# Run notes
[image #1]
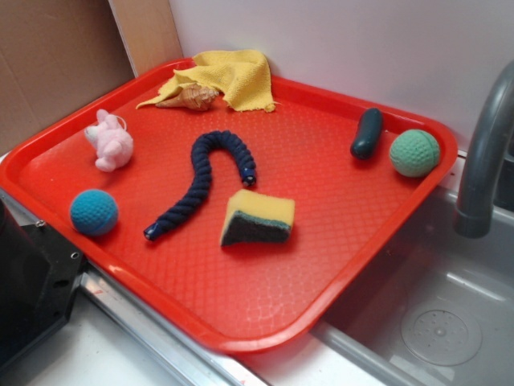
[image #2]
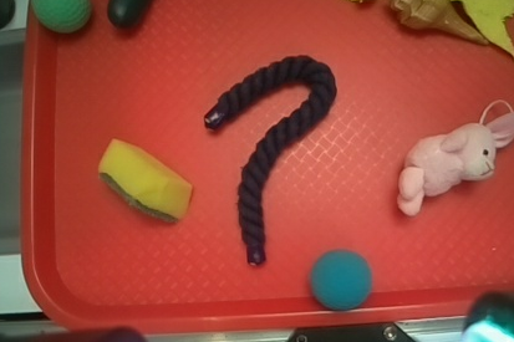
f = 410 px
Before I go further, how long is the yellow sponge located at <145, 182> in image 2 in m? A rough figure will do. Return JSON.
{"estimate_m": 0.07}
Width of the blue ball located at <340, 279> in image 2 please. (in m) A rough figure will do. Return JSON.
{"estimate_m": 0.04}
